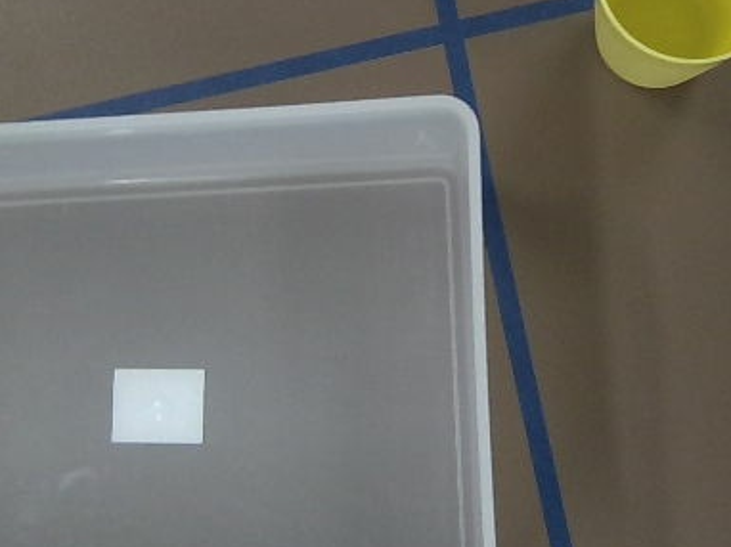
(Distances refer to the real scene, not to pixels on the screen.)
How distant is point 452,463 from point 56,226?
0.227 m

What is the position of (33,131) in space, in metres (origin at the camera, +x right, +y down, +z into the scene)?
(-0.128, -0.055, 0.352)

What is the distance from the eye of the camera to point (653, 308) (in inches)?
16.20

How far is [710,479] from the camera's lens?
0.405m

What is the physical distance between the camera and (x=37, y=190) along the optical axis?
0.455 metres

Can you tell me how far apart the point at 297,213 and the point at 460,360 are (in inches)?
4.18

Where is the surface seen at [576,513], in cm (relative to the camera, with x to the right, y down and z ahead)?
(9.8, 11.1, 41.3)

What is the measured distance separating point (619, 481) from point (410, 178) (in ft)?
0.565

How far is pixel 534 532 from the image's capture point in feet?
1.363

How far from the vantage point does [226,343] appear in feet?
1.442

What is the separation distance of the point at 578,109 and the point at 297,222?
0.483 ft

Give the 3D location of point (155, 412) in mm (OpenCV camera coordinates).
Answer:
(-101, 67, 443)

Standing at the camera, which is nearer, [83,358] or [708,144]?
[708,144]

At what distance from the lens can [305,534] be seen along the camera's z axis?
1.411ft

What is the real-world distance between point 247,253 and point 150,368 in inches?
2.88

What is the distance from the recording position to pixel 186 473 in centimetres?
44.0

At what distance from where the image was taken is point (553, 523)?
1.359ft

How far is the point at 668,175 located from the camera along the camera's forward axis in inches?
16.29

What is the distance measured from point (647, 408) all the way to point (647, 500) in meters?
0.042

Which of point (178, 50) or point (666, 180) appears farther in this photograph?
point (178, 50)

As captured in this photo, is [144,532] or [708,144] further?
[144,532]
